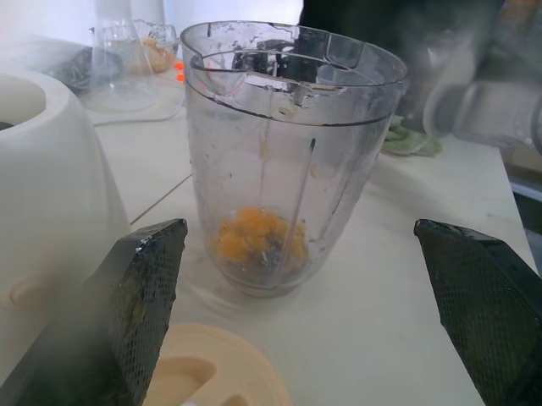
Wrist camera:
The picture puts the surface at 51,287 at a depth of 0.160 m.
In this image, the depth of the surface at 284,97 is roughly 0.142 m.
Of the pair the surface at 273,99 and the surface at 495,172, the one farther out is the surface at 495,172.
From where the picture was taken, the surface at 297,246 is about 0.222 m away.
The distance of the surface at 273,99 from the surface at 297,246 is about 0.109 m.
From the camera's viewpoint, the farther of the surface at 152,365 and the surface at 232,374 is the surface at 232,374.
